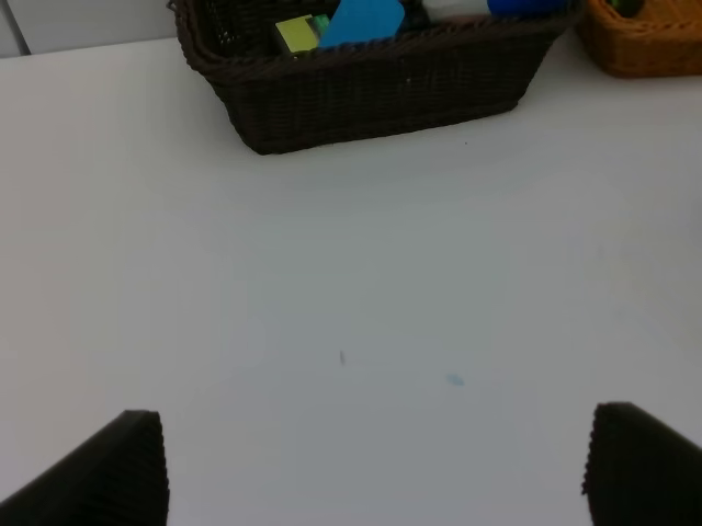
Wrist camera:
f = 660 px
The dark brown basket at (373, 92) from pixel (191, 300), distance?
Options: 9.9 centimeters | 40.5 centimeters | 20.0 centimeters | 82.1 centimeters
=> 20.0 centimeters
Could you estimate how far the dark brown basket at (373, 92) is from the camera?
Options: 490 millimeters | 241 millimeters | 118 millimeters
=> 490 millimeters
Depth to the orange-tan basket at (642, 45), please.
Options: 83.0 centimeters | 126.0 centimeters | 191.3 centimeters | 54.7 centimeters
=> 54.7 centimeters
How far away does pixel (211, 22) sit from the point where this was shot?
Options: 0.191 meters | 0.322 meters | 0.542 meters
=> 0.542 meters
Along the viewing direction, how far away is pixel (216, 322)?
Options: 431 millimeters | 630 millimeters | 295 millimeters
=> 431 millimeters
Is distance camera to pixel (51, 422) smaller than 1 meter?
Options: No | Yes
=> Yes
